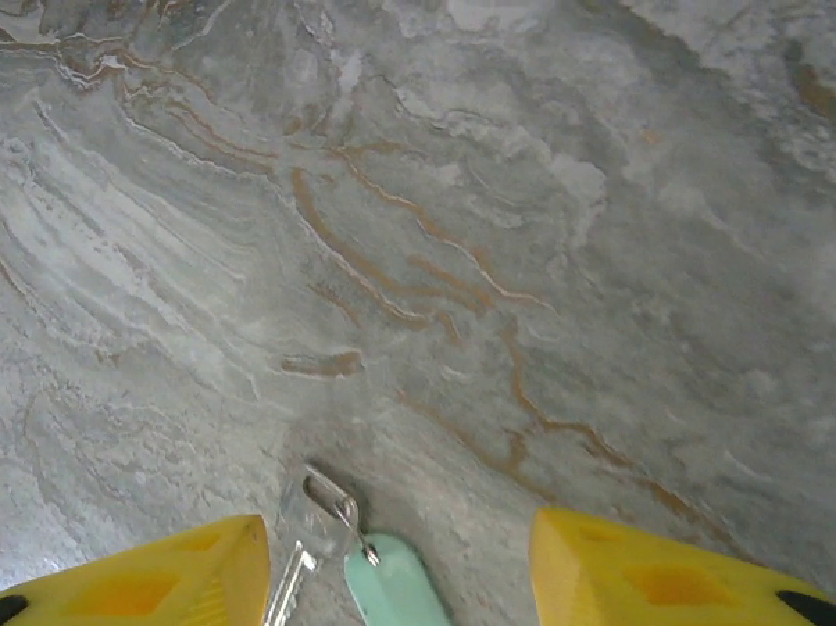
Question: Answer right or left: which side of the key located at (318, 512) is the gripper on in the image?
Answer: Right.

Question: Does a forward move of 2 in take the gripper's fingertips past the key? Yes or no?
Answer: Yes.

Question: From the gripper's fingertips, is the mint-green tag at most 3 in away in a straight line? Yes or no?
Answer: Yes.

